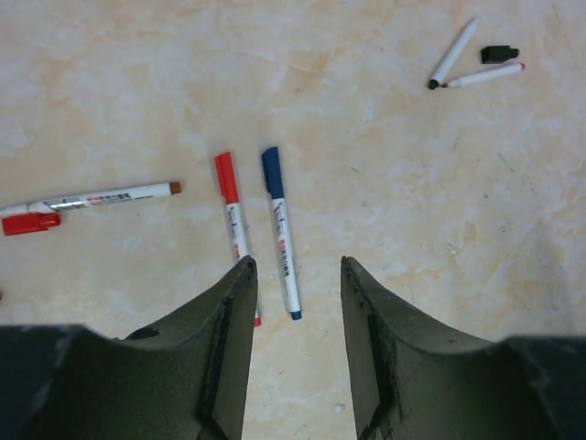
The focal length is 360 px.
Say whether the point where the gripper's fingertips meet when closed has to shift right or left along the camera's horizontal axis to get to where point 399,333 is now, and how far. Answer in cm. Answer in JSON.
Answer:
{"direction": "right", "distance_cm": 2.0}

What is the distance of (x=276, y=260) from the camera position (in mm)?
297

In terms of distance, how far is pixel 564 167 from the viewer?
0.35m

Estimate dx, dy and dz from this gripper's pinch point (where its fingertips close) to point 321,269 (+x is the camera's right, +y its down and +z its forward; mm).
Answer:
(19, 22, 154)

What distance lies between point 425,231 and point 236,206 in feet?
0.56

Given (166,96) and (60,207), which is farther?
(166,96)

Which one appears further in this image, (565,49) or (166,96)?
(565,49)

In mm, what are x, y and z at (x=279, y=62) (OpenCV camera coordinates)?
(-15, -132, 298)

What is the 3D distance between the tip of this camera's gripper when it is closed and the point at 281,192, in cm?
14.6

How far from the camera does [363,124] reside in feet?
1.02

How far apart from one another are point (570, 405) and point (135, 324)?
0.966 ft

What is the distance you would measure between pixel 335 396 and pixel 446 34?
1.116 feet

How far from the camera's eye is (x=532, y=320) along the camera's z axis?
0.34m

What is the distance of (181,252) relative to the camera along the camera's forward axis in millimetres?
282

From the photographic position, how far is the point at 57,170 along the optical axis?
0.27m

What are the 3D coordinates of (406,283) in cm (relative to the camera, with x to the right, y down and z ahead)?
(9.7, 5.6, 31.8)

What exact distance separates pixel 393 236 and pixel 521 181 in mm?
143

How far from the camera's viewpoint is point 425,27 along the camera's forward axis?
0.32 m

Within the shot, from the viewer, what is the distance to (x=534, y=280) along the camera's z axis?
1.126 feet

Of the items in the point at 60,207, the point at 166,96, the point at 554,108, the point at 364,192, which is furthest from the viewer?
the point at 554,108

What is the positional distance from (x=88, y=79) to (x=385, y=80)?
243 mm

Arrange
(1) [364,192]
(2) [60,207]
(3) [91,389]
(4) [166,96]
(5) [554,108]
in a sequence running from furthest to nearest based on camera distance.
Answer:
(5) [554,108]
(1) [364,192]
(4) [166,96]
(2) [60,207]
(3) [91,389]

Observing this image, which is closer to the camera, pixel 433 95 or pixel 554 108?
pixel 433 95

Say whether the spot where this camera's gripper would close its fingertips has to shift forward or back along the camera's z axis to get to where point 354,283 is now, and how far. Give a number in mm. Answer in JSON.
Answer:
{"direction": "back", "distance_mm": 38}

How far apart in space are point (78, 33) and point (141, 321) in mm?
225

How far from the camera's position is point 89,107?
0.27m

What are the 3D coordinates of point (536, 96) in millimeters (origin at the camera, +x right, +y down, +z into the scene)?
(233, -121, 345)
